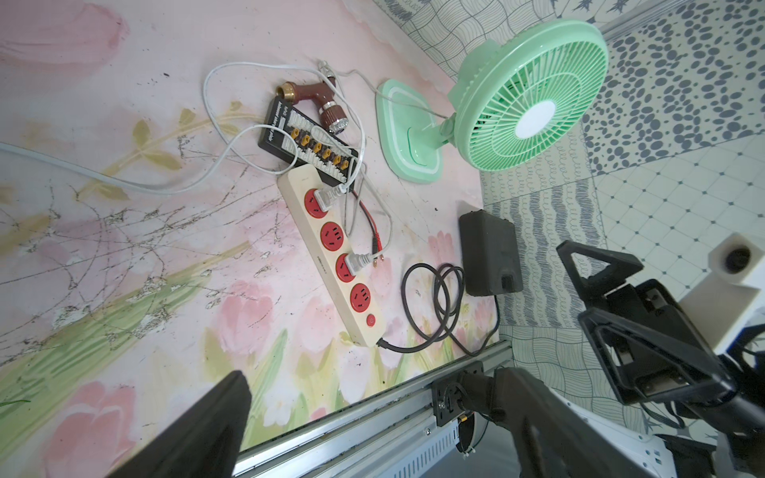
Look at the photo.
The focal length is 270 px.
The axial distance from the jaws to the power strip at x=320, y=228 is 25.1 centimeters.
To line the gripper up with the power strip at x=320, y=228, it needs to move 7.4 centimeters left.
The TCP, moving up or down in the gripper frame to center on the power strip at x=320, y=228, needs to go 6.4 centimeters down.
